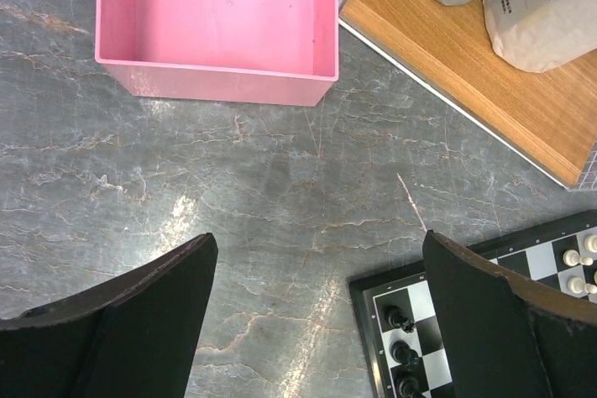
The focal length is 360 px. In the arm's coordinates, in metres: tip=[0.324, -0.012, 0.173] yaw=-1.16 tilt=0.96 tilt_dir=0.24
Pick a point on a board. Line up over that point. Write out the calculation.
Board: pixel (526, 251)
Where the gripper would land: (275, 231)
Offset right in the picture ≈ 0.239 m
Offset up in the picture ≈ -0.021 m
Picture right, in the arm's axes = (cos(yaw), sin(yaw)) = (cos(-1.16), sin(-1.16)) = (0.399, -0.917)
Picture up, in the arm's axes = (-sin(yaw), cos(yaw)) = (0.917, 0.399)
Move = offset right × picture right + offset up × picture up = 0.239 × (0.399, -0.917) + (-0.021) × (0.917, 0.399) = (0.076, -0.228) m
Target = tip + move = (0.324, -0.012) + (0.076, -0.228) = (0.400, -0.240) m
Distance to move = √(0.076² + (-0.228)²) = 0.240 m
Already lined up (within 0.02 m)? 0.240 ≥ 0.02, so no
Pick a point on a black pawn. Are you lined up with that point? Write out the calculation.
Black pawn: pixel (395, 317)
Where the gripper would land: (275, 231)
Offset right in the picture ≈ 0.101 m
Offset up in the picture ≈ -0.073 m
Picture right, in the arm's axes = (cos(yaw), sin(yaw)) = (cos(-1.16), sin(-1.16)) = (0.399, -0.917)
Picture up, in the arm's axes = (-sin(yaw), cos(yaw)) = (0.917, 0.399)
Move = offset right × picture right + offset up × picture up = 0.101 × (0.399, -0.917) + (-0.073) × (0.917, 0.399) = (-0.027, -0.122) m
Target = tip + move = (0.324, -0.012) + (-0.027, -0.122) = (0.297, -0.134) m
Distance to move = √((-0.027)² + (-0.122)²) = 0.125 m
Lined up (within 0.02 m)? 0.125 ≥ 0.02, so no
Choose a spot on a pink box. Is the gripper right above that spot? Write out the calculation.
Pink box: pixel (206, 47)
Where the gripper would land: (275, 231)
Offset right in the picture ≈ -0.059 m
Offset up in the picture ≈ 0.152 m
Picture right, in the arm's axes = (cos(yaw), sin(yaw)) = (cos(-1.16), sin(-1.16)) = (0.399, -0.917)
Picture up, in the arm's axes = (-sin(yaw), cos(yaw)) = (0.917, 0.399)
Move = offset right × picture right + offset up × picture up = -0.059 × (0.399, -0.917) + 0.152 × (0.917, 0.399) = (0.116, 0.115) m
Target = tip + move = (0.324, -0.012) + (0.116, 0.115) = (0.440, 0.103) m
Distance to move = √(0.116² + 0.115²) = 0.163 m
Lined up (within 0.02 m)? 0.163 ≥ 0.02, so no
